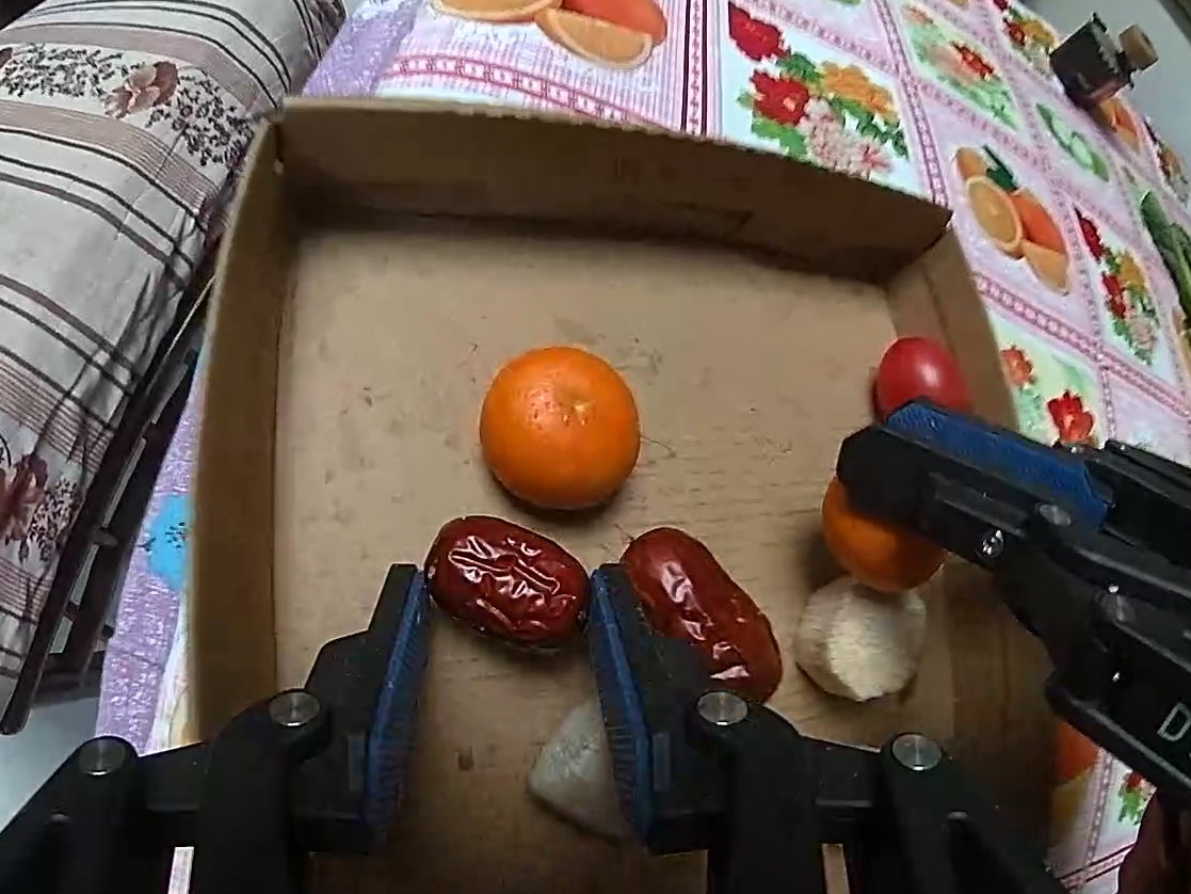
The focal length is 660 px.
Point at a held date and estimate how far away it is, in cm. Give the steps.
Position in the image: (502, 583)
Edge pixels: (488, 637), (527, 528)
Apparent size = sqrt((527 - 488)^2 + (637 - 528)^2) = 116 px
Real size: about 2.2 cm
Depth = focal length * real size / apparent size = 660 * 2.2 / 116 = 12.5 cm
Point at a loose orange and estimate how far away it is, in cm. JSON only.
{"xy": [558, 428], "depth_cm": 12.8}
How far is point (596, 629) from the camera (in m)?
0.107
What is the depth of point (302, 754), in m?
0.072
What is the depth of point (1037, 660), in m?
0.136
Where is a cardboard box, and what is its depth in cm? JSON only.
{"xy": [593, 170], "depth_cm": 15.5}
